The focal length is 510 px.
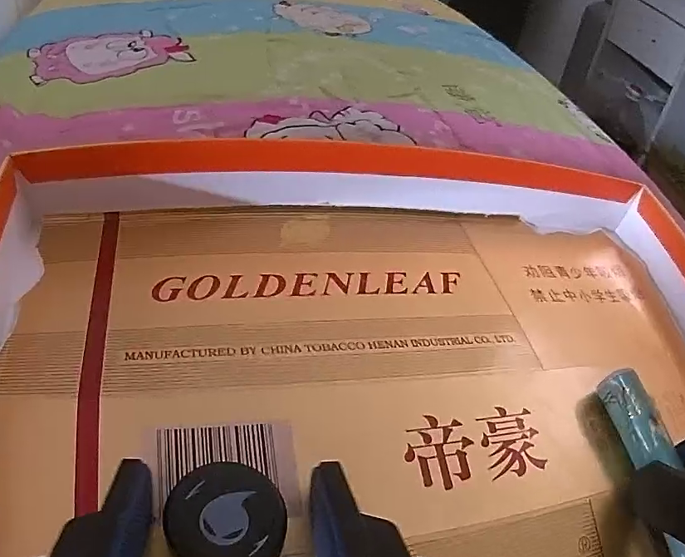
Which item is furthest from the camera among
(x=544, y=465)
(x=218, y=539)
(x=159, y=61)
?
(x=159, y=61)

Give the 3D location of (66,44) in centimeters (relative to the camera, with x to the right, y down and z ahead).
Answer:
(-20.2, -19.1, 32.8)

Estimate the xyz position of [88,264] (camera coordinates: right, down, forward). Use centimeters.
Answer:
(-8.9, -0.6, 16.5)

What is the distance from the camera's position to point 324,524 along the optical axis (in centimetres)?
10.0

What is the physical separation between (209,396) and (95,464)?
37 mm

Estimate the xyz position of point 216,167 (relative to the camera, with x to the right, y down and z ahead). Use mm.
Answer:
(-47, -43, 188)

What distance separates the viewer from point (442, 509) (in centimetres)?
12.8

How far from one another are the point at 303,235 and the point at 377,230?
0.104 ft

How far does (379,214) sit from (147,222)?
95 mm

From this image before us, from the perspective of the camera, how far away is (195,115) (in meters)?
0.259

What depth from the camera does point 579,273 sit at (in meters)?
0.223

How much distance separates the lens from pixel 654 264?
235 mm

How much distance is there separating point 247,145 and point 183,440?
0.112m

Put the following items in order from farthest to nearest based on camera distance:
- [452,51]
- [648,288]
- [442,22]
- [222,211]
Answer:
[442,22] > [452,51] > [648,288] > [222,211]

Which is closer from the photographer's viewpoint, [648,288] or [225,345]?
[225,345]

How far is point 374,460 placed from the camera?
0.134 metres

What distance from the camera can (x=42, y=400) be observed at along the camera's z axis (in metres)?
0.120

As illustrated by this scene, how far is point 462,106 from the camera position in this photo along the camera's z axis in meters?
0.337

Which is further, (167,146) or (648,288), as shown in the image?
(648,288)

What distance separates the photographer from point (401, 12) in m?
0.515

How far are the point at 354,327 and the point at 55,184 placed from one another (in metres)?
0.123

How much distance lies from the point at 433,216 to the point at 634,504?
5.63 inches

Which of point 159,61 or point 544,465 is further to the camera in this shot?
point 159,61
